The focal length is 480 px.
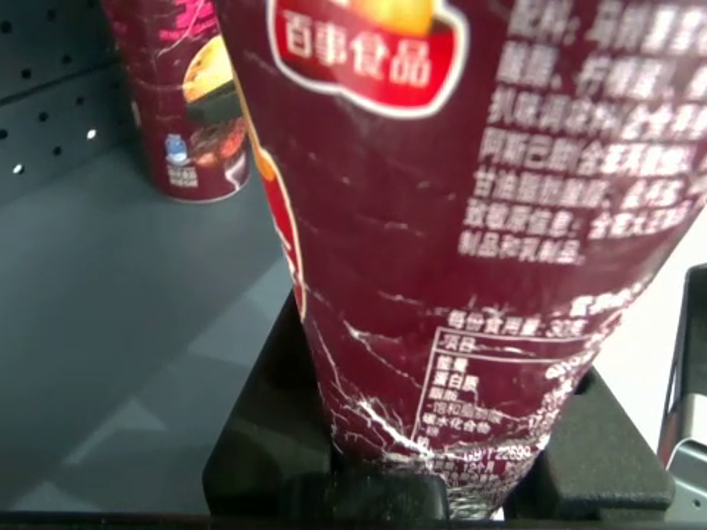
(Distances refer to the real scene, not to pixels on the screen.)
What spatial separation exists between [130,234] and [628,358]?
426 millimetres

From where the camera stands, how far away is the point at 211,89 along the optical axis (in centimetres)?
26.1

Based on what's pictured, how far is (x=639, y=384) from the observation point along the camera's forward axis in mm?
418

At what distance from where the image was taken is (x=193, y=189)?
1.001 feet

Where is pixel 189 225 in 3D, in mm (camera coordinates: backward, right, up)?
(-306, -103, 24)

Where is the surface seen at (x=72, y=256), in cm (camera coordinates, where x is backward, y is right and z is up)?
(-27.4, -15.7, 0.4)

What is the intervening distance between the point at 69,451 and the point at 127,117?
227mm

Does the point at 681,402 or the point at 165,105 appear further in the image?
the point at 681,402

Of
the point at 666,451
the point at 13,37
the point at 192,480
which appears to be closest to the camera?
the point at 192,480

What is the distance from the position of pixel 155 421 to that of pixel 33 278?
0.109 m

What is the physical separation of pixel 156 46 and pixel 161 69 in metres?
0.012

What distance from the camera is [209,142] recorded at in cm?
28.4

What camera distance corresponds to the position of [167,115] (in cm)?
26.4

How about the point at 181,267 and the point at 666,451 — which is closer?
the point at 181,267

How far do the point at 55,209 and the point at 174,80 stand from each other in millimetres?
117

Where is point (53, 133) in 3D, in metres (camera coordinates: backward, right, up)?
(-0.299, -0.182, 0.080)

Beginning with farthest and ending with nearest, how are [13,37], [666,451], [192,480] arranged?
[666,451], [13,37], [192,480]

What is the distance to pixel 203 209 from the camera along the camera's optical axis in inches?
12.50

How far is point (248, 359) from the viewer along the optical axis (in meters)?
0.250

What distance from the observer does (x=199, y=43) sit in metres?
0.243

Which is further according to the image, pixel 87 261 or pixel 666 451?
pixel 666 451

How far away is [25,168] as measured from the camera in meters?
0.294

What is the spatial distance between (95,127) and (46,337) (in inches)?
5.96
